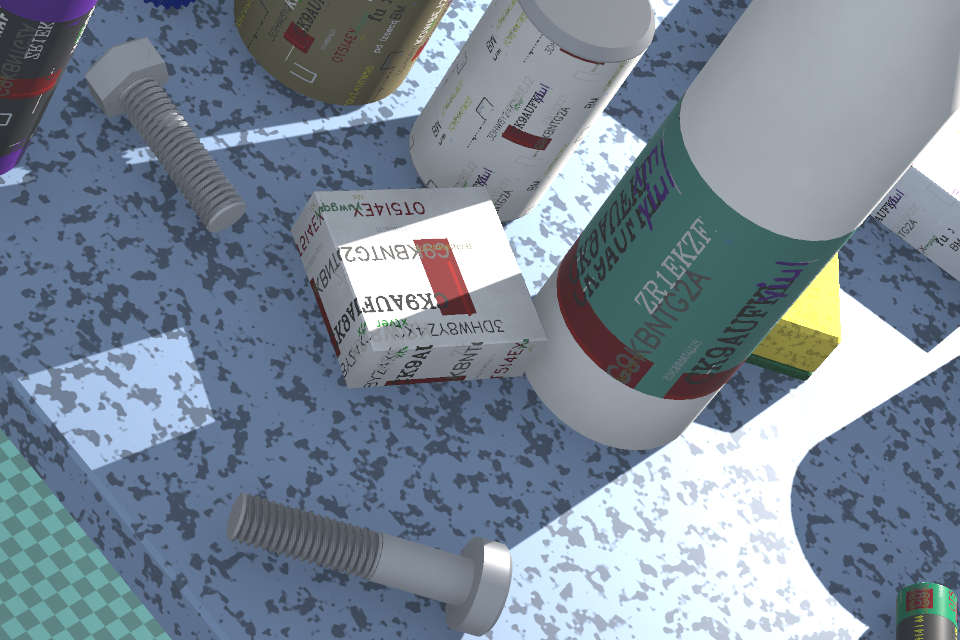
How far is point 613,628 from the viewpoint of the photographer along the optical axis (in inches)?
46.42

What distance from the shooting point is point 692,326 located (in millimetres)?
1170

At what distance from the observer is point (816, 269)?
115.6cm

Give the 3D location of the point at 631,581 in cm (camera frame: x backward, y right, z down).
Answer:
(-119.7, 6.3, 10.9)

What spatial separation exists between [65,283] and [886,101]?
34.0cm

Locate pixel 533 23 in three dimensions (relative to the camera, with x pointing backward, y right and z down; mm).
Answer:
(-1192, 22, -123)

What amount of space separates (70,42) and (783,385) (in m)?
0.371

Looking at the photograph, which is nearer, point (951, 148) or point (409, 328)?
point (409, 328)

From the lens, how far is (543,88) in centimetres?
120.9

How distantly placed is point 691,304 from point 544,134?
11.6 cm

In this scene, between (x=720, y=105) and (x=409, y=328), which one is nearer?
(x=720, y=105)

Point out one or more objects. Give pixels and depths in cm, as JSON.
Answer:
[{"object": "bolt", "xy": [163, 128], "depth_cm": 120.5}]

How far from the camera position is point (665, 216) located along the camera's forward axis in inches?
45.09

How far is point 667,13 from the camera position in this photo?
4.645 feet

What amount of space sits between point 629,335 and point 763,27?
0.161 m

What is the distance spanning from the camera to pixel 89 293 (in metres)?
1.167

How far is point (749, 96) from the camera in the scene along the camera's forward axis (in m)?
1.093
